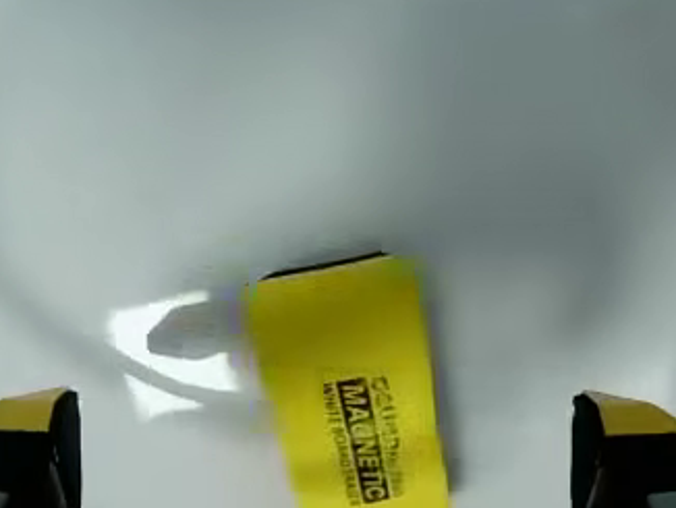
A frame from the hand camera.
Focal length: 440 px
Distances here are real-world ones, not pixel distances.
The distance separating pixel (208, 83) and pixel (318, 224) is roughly 0.063 m.
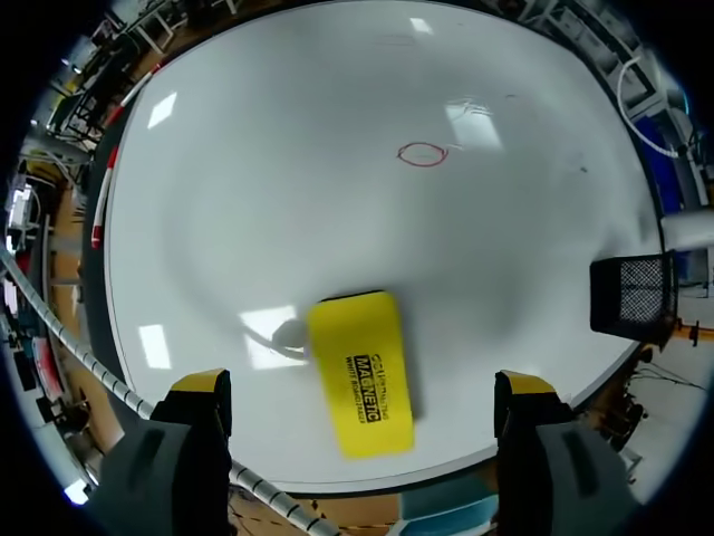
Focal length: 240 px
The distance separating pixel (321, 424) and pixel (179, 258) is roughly 0.174 m.
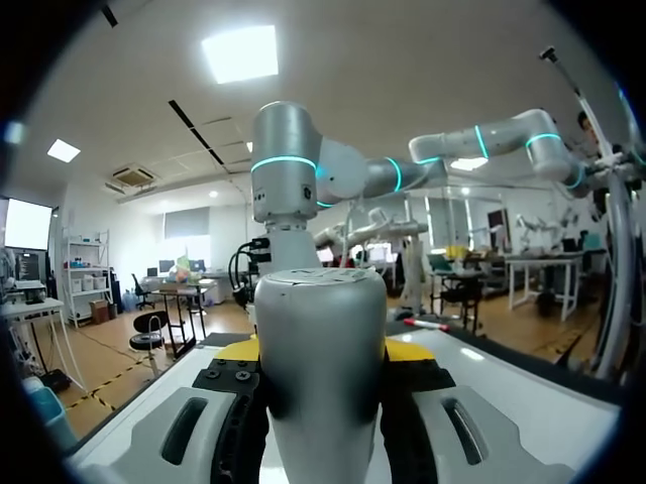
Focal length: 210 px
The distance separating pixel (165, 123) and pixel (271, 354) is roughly 2.905 m.
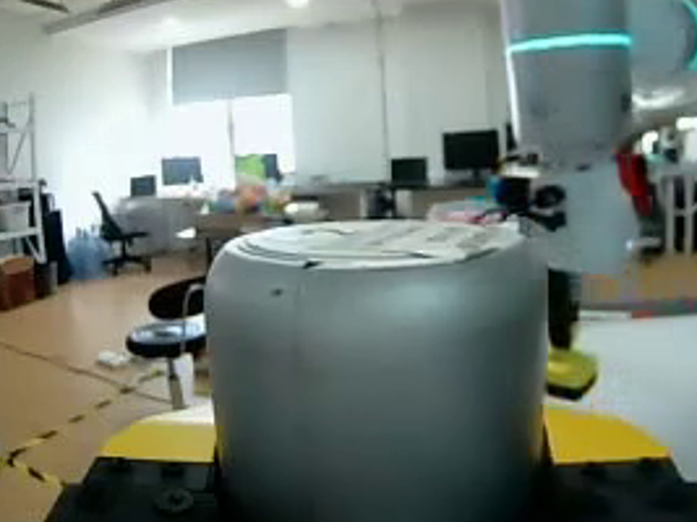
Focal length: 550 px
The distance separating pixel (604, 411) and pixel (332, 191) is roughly 4.463 m.
